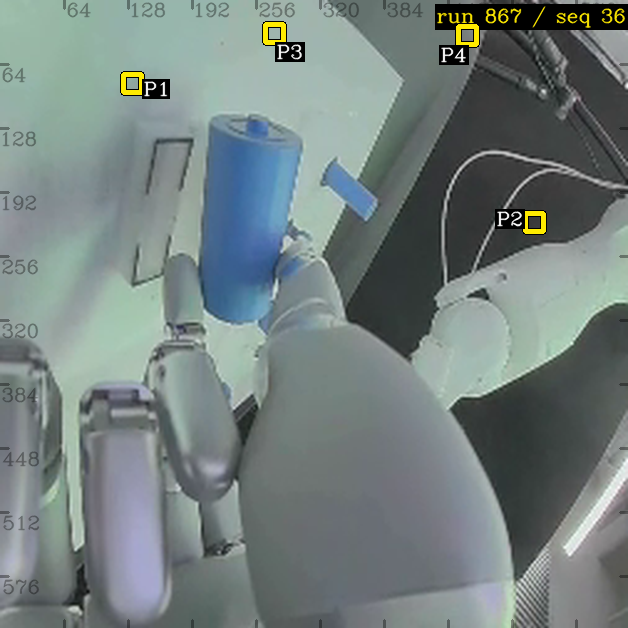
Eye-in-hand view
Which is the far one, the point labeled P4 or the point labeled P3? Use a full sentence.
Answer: Of the two, the point labeled P4 and the point labeled P3, the farther is the point labeled P4.
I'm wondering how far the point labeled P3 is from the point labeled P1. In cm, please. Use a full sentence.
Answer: From the point labeled P1 to the point labeled P3 it is 7 cm.
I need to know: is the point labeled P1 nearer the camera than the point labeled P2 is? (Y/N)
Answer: Y
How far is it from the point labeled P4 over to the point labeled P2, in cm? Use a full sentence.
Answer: A straight line from the point labeled P4 to the point labeled P2 would be 36 cm long.
